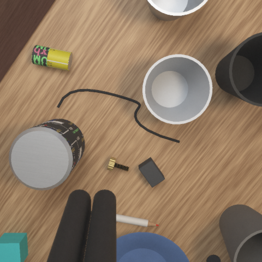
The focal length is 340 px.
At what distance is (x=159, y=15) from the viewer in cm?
41.8

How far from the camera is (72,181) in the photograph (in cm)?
49.6

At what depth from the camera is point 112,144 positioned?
0.49 m

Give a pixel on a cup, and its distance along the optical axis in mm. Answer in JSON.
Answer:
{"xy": [177, 89], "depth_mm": 475}

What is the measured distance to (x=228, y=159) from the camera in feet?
1.61

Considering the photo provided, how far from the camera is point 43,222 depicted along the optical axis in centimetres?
50.4

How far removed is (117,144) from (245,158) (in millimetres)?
184

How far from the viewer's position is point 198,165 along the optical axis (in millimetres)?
493

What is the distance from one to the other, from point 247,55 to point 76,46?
0.23 meters

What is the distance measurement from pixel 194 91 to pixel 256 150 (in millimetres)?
130

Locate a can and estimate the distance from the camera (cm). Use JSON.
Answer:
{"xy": [46, 154], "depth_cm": 37.9}

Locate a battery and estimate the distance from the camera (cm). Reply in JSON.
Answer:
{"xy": [52, 58], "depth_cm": 44.8}

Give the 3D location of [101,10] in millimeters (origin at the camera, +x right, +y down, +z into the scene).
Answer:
(-40, -166, 465)

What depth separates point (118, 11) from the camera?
0.47 metres

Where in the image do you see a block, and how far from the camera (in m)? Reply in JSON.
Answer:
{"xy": [151, 172], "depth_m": 0.470}

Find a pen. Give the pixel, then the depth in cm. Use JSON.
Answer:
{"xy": [134, 221], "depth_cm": 49.3}

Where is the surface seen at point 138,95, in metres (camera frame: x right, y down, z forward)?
(0.011, -0.050, 0.480)

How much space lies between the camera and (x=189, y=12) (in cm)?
37.2

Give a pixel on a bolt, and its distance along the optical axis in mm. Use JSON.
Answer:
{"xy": [114, 165], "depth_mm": 479}
